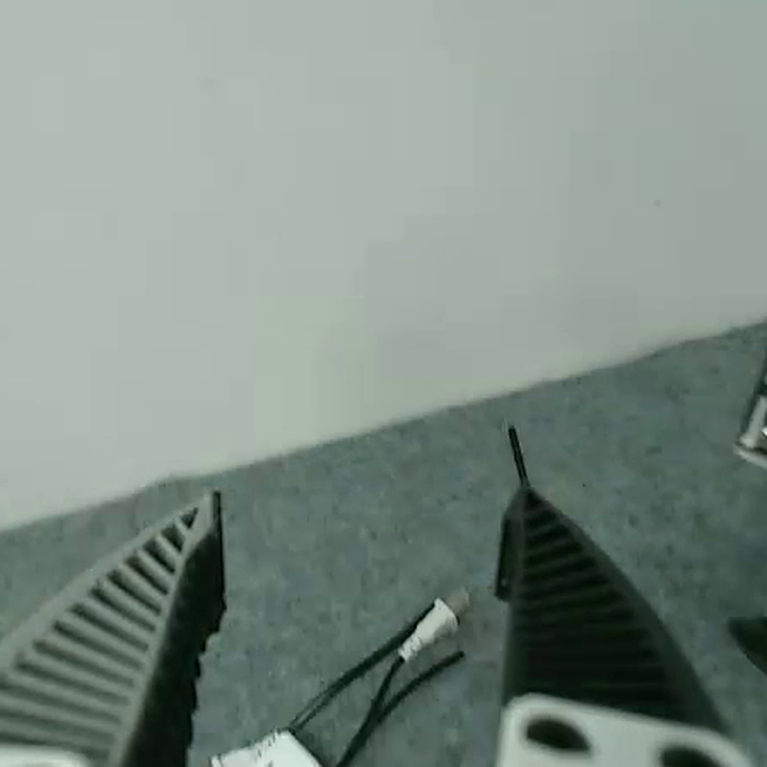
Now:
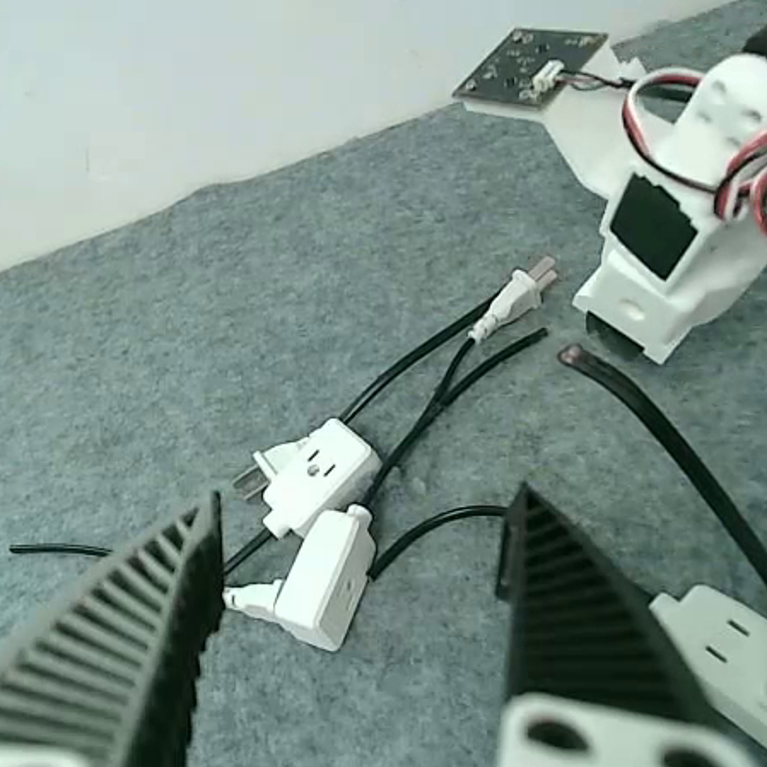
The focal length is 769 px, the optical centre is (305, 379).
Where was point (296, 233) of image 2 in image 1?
[248, 533]
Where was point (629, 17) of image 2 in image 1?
[518, 377]
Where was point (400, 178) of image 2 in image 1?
[339, 492]
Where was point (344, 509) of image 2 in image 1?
out of view
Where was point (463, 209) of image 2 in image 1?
[392, 529]
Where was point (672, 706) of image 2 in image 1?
on the gripper
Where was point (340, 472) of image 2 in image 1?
out of view
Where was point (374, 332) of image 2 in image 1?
[318, 640]
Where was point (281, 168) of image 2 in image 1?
[235, 467]
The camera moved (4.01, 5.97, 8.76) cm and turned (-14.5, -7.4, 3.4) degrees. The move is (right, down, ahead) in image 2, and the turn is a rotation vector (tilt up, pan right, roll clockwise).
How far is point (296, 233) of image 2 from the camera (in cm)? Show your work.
Same point in image 1: (248, 533)
Lens distortion: small
Corrected for the turn = (248, 533) rotated by (14.5, 7.4, -3.4) degrees = (351, 336)
Shift in y = 336 - 233 = 103 px
Pixels from centre = 336 - 379 = -43 px
Depth = (focal length * move down - pixels from centre * move ahead) / shift = (769 * 5.97 - (-43) * 8.76) / 103 = (4590.93 - (-376.68)) / 103 = 4967.61 / 103 = 48.2 cm
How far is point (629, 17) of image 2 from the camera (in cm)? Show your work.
Same point in image 1: (518, 377)
Lens distortion: small
Corrected for the turn = (518, 377) rotated by (14.5, 7.4, -3.4) degrees = (634, 156)
Shift in y = 156 - 17 = 139 px
Pixels from centre = 156 - 379 = -223 px
Depth = (focal length * move down - pixels from centre * move ahead) / shift = (769 * 5.97 - (-223) * 8.76) / 139 = (4590.93 - (-1953.48)) / 139 = 6544.41 / 139 = 47.1 cm
